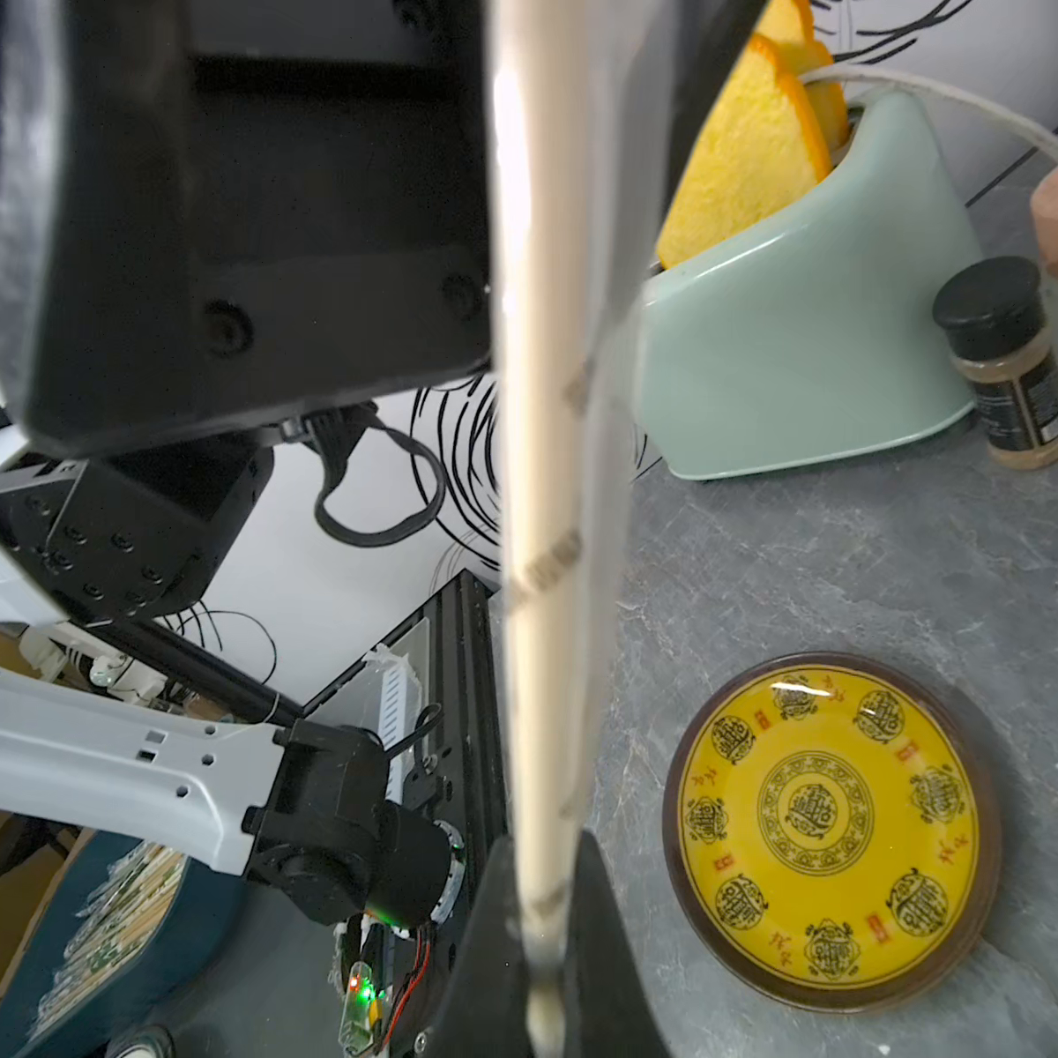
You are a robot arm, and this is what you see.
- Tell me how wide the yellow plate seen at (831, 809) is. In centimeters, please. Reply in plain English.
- Edge to edge, the yellow plate seen at (831, 809) spans 14.6 centimeters.
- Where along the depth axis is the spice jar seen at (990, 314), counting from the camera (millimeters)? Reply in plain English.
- The spice jar seen at (990, 314) has a depth from the camera of 263 millimeters.
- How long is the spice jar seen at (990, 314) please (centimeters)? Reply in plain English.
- End to end, the spice jar seen at (990, 314) spans about 10.8 centimeters.
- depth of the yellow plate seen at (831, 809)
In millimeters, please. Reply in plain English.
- Seen from the camera, the yellow plate seen at (831, 809) lies at a depth of 282 millimeters.
